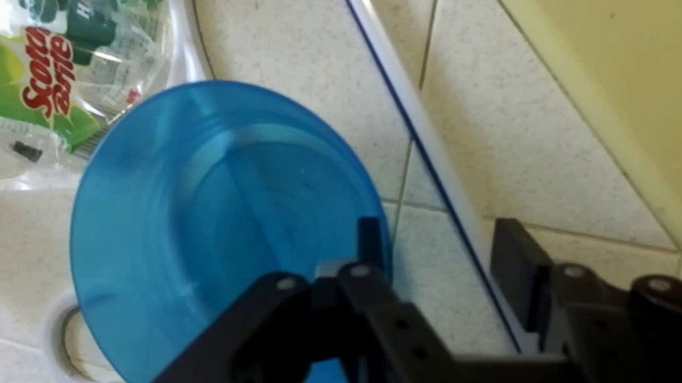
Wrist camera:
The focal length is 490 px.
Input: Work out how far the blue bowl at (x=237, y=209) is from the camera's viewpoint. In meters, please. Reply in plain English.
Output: The camera is 0.207 m from the blue bowl at (x=237, y=209).
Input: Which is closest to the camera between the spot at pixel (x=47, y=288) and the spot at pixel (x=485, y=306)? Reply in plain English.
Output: The spot at pixel (x=485, y=306) is closer.
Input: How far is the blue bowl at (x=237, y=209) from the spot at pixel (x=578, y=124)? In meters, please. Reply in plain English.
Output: That's roughly 0.140 m.
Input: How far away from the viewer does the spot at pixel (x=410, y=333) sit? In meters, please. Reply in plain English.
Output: Roughly 0.094 m from the viewpoint.
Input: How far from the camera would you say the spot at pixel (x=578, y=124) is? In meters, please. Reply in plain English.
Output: Looks like 0.183 m.
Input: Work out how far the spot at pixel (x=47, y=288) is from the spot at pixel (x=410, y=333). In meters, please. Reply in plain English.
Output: approx 0.223 m
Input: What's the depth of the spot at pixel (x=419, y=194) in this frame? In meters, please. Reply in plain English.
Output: 0.199 m, roughly.
